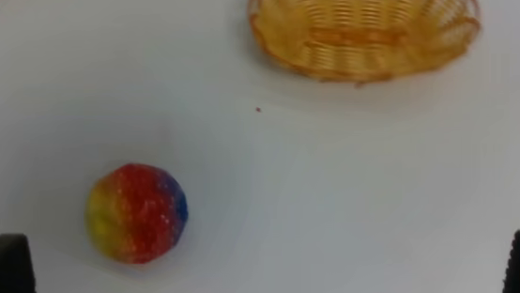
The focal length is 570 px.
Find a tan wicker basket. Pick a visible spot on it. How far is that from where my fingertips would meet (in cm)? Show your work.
Where the fingertips would meet: at (277, 271), depth ~ 12.0 cm
Tan wicker basket: at (337, 18), depth ~ 45.8 cm
Forward = object depth - fingertip depth = 45.8 - 12.0 = 33.8 cm
Right of the fingertips ~ 5.5 cm
Down from the fingertips ~ -11.9 cm
Total distance = sqrt(forward**2 + right**2 + down**2) = sqrt(33.8**2 + 5.5**2 + (-11.9)**2) = 36.3 cm
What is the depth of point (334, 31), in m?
0.46
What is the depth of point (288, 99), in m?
0.45
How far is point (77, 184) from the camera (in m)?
0.41
